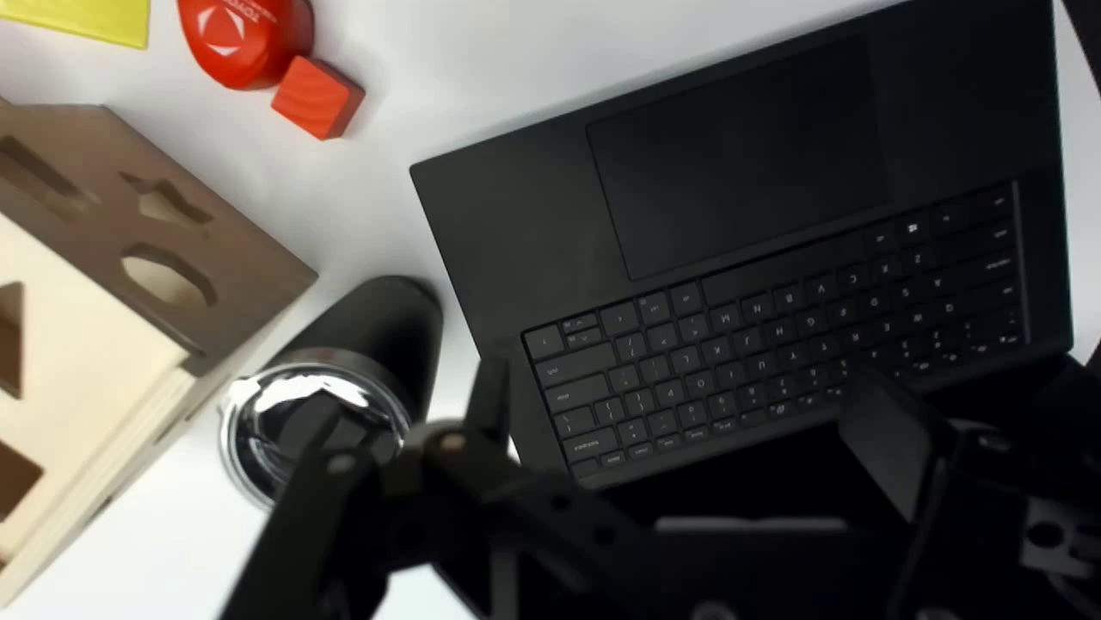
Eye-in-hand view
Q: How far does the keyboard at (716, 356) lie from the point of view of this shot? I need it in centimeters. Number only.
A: 37.8
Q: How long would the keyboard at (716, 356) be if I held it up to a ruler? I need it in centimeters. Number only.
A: 28.8
